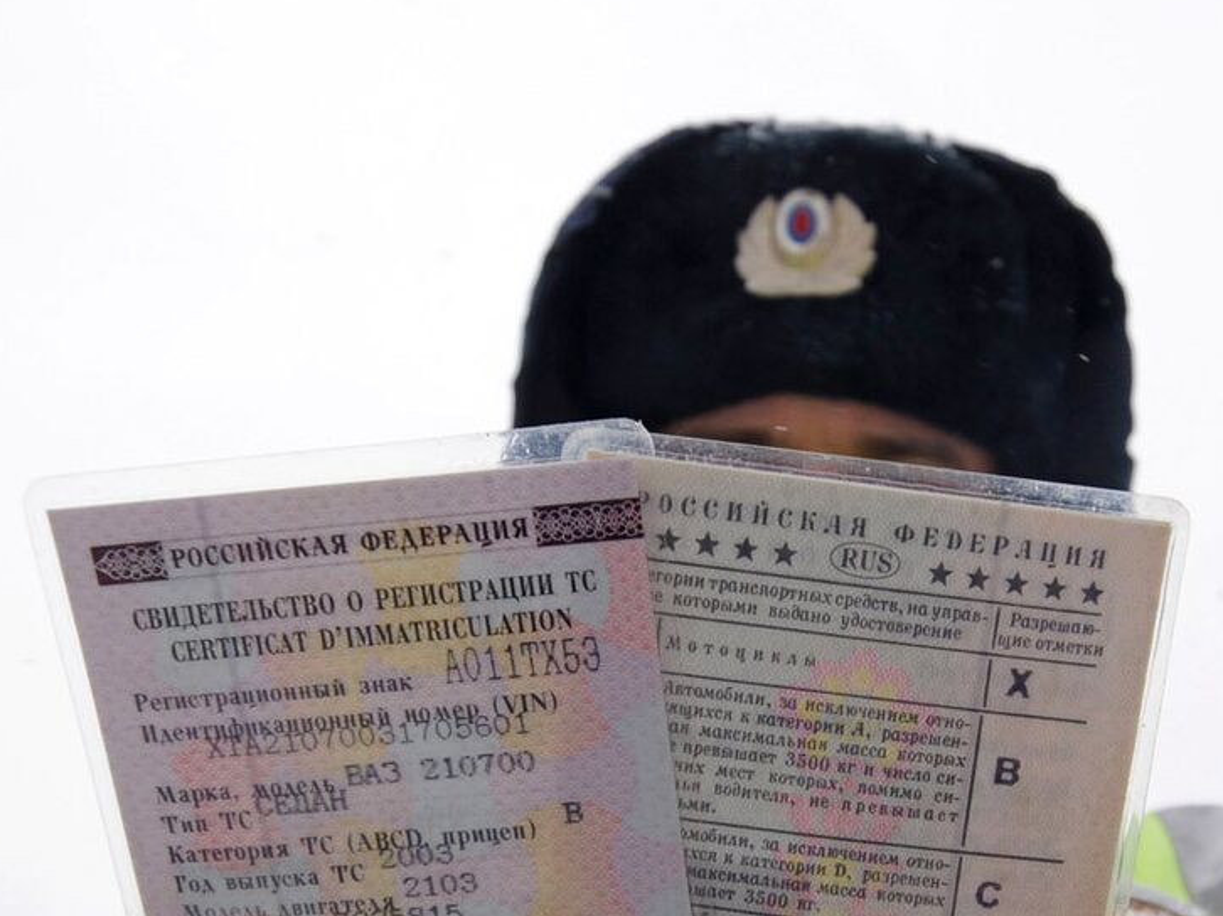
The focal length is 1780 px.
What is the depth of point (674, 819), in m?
0.362
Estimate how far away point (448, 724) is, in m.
0.355
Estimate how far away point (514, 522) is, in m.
0.341
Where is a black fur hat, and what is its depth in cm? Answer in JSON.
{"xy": [841, 293], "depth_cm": 63.1}
